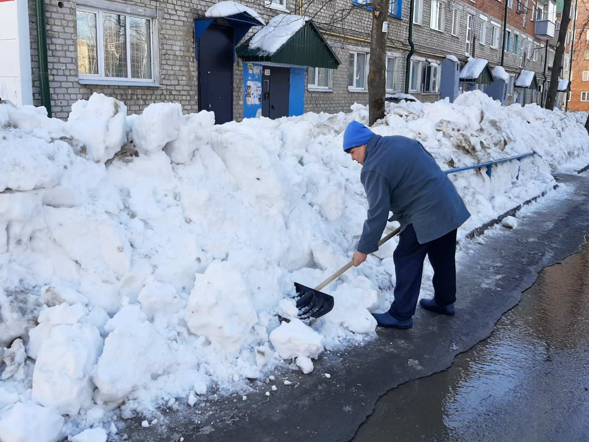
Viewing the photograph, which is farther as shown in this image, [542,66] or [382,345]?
[542,66]

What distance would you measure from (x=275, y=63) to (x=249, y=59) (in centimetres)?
56

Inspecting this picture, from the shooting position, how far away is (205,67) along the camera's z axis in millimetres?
11240

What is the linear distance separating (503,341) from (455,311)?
1.72 ft

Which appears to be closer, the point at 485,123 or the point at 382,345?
the point at 382,345

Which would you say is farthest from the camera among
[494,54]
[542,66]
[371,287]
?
[542,66]

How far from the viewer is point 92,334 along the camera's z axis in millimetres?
2835

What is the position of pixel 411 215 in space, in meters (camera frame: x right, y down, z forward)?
(0.84, -0.05, 3.95)

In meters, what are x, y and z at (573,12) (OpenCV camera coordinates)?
(21.87, -16.35, 42.75)

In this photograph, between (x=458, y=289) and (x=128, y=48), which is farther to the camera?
(x=128, y=48)

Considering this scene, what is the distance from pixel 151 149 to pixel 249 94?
904 cm

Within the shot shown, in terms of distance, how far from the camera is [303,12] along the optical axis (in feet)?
41.0

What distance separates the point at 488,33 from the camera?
28900 millimetres

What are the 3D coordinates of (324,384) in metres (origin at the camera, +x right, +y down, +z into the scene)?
(0.18, 0.95, 3.22)

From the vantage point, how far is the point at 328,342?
366 cm

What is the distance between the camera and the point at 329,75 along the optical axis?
15878mm

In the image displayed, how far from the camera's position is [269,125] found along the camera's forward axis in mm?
6442

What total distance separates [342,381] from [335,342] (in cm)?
44

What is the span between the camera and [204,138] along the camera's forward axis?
4335mm

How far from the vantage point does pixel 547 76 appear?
142 ft

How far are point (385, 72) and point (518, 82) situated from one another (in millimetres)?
26979

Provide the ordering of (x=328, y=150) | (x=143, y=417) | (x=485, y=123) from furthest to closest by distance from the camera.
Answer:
(x=485, y=123) > (x=328, y=150) > (x=143, y=417)

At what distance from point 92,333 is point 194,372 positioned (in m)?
0.62
